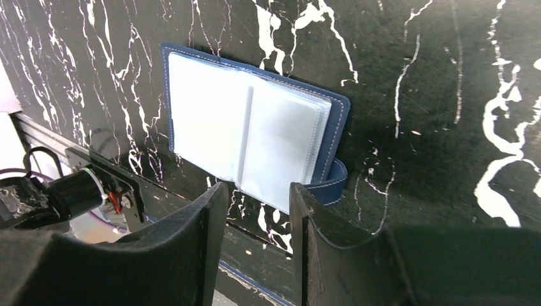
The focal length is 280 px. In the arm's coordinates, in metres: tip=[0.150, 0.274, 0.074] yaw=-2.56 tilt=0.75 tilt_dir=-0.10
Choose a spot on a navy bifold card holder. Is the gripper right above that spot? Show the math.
Navy bifold card holder: at (256, 122)
Going straight down, the gripper lands at: (303, 155)
Gap right in the picture ≈ -0.038 m
Gap up in the picture ≈ 0.018 m
Picture right, in the arm's axes = (cos(yaw), sin(yaw)) = (cos(-2.56), sin(-2.56)) = (-0.836, -0.549)
Picture up, in the arm's axes = (-sin(yaw), cos(yaw)) = (0.549, -0.836)
Move = gap right · picture right + gap up · picture up = -0.038 · (-0.836, -0.549) + 0.018 · (0.549, -0.836) = (0.042, 0.006) m
New position = tip + move = (0.150, 0.274) + (0.042, 0.006) = (0.192, 0.280) m
Distance to move = √(0.042² + 0.006²) = 0.042 m
Lined up (within 0.02 m)? 0.042 ≥ 0.02, so no
